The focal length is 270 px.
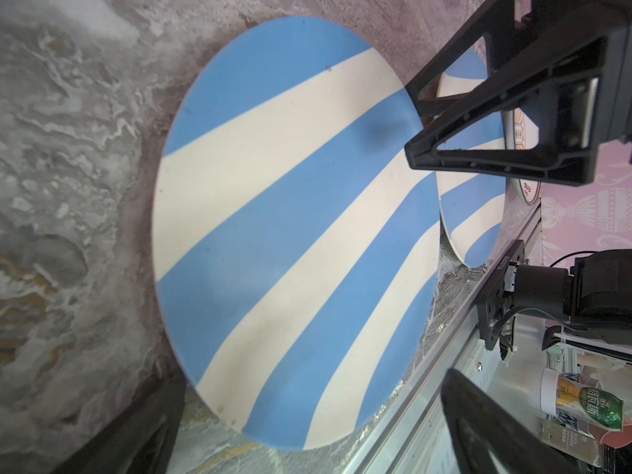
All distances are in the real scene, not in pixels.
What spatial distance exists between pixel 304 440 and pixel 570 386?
2.432ft

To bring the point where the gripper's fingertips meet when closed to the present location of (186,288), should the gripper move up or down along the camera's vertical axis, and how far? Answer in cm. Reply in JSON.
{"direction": "up", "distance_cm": 3.2}

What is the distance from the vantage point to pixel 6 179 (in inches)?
2.71

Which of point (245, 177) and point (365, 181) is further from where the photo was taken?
point (365, 181)

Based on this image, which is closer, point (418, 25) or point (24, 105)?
point (24, 105)

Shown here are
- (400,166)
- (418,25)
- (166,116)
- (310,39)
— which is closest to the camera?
(166,116)

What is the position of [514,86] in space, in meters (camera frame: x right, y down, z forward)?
(0.083, -0.059, 0.112)

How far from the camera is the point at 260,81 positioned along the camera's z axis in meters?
0.11

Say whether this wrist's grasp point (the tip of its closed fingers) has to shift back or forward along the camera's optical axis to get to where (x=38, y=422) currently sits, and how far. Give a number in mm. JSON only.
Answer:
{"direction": "back", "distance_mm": 22}

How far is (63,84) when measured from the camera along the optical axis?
7.6 centimetres

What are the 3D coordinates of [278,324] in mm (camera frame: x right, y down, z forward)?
(-17, 38, 124)

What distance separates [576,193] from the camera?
0.54 m

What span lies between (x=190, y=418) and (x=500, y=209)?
1.253ft

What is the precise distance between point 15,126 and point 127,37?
0.04 metres

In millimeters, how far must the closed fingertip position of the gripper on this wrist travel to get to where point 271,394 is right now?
34

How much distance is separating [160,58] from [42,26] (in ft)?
0.10

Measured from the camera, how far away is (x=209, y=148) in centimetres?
9.6

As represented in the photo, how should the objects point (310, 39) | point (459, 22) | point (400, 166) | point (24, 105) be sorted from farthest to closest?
point (459, 22)
point (400, 166)
point (310, 39)
point (24, 105)

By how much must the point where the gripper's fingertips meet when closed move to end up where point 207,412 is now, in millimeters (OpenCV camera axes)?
(-43, 17, 11)

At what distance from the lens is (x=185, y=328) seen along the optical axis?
0.09 metres

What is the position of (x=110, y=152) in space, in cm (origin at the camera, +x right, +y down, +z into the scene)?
(-6.5, -2.5, 8.3)

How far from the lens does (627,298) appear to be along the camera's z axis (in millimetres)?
269

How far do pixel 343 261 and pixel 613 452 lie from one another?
0.79m

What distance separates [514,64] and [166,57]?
0.14m

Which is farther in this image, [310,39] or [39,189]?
[310,39]

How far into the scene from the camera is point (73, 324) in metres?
0.08

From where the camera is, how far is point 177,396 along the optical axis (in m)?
0.09
